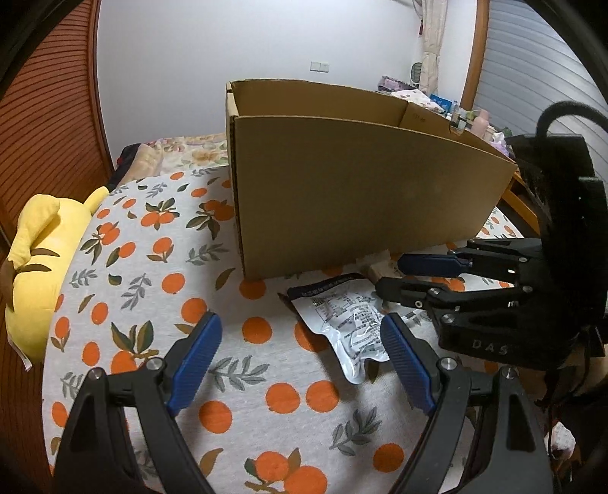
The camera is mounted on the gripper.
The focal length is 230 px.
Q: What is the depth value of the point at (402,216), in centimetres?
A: 17.3
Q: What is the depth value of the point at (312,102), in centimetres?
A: 29.1
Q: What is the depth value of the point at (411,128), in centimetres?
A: 32.5
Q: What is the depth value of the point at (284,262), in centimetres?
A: 17.3
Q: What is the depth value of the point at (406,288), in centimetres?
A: 14.3
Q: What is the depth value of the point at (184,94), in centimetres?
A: 137.6
